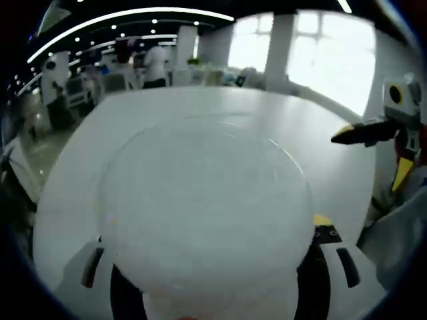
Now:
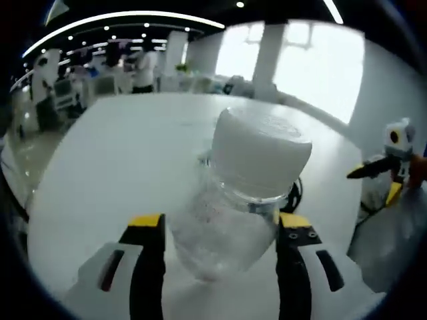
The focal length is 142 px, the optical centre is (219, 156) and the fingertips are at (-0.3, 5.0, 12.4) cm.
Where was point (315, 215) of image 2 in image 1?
[327, 209]
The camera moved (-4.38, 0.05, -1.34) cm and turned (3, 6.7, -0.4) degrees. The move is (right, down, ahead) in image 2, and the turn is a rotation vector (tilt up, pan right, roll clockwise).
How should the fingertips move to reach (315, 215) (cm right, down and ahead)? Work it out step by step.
In image 1: (327, 209)
Lens distortion: too large to triangulate
Estimated depth ~ 22.3 cm
Right of the camera ~ 19.9 cm
Down from the camera ~ 12.1 cm
From the fingertips = (right, down, depth) - fingertips = (19.9, 12.1, 22.3) - (-0.3, 5.0, 12.4) = (20.2, 7.1, 9.9) cm
Between the fingers? no
